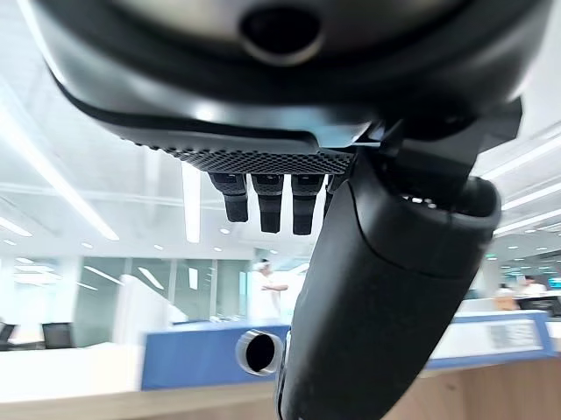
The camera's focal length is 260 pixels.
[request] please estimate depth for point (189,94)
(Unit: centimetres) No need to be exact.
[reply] I'd say 5 centimetres.
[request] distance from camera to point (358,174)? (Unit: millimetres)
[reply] Roughly 71 millimetres from the viewpoint.
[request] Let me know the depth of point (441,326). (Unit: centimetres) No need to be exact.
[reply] Depth: 7 centimetres.
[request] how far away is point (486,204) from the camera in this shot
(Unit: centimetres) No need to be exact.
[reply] 6 centimetres from the camera.
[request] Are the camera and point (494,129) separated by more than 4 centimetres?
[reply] yes
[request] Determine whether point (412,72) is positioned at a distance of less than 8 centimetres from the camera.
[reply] yes
